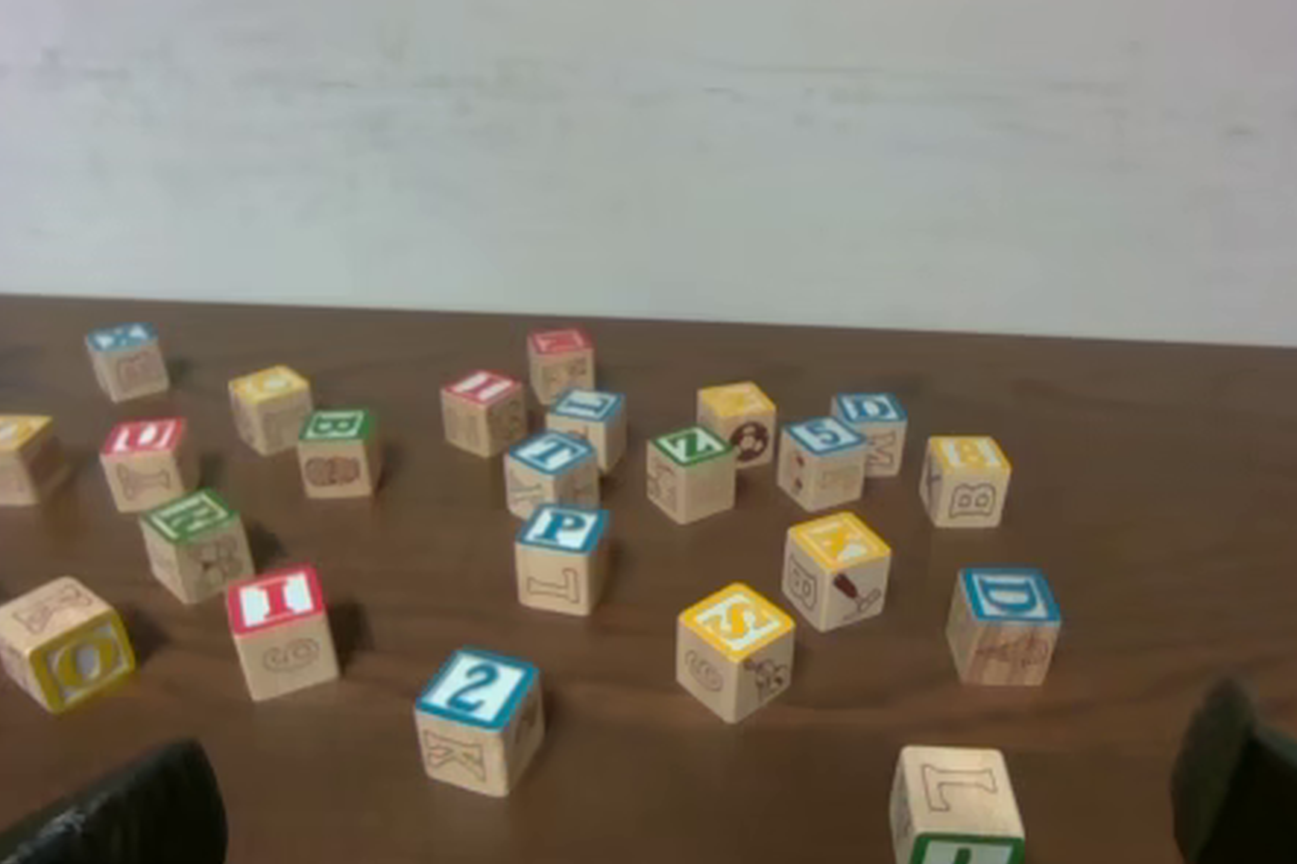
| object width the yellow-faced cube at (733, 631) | 4.2 cm |
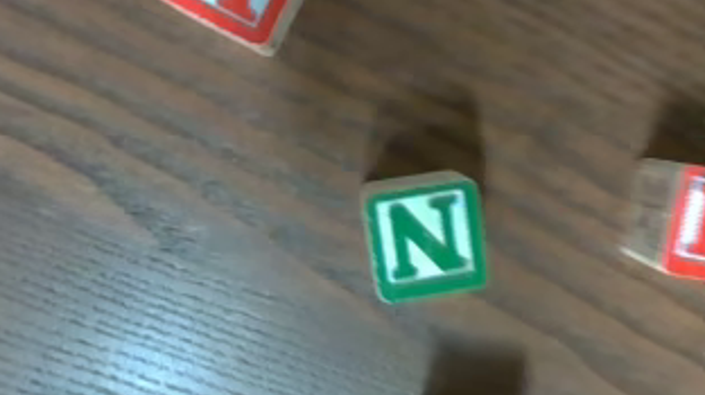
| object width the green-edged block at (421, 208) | 2.9 cm |
